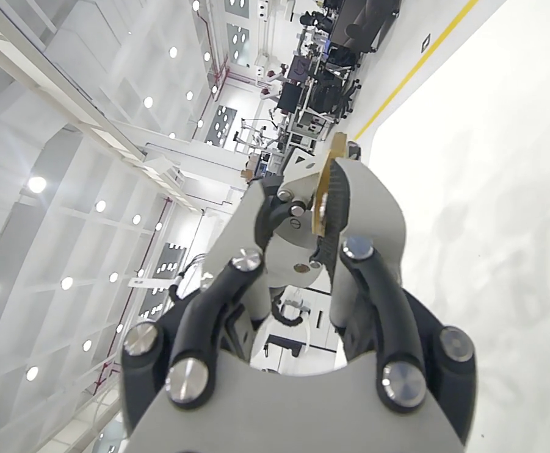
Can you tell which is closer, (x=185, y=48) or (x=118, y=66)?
(x=118, y=66)

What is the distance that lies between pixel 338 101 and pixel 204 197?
3579mm

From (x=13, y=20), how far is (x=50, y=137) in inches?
55.48

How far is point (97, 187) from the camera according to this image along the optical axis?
447.2 cm

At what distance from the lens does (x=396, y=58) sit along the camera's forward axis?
2674 millimetres

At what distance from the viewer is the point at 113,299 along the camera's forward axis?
5.73m

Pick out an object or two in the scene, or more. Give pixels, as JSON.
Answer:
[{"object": "brass key", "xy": [319, 206]}]

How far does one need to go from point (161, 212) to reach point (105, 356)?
3.01m

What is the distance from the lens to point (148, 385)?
68 mm

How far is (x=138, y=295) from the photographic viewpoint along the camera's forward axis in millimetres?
6354

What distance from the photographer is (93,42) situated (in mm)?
3210

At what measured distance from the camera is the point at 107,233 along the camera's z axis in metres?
5.18

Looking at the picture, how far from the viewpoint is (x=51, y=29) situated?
9.172ft

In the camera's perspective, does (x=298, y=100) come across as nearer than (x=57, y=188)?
No

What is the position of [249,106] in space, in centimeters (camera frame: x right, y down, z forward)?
(-54.7, -267.3, 620.7)

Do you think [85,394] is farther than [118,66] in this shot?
Yes

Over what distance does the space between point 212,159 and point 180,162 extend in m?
0.56

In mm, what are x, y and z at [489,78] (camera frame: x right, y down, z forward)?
(230, -155, 277)
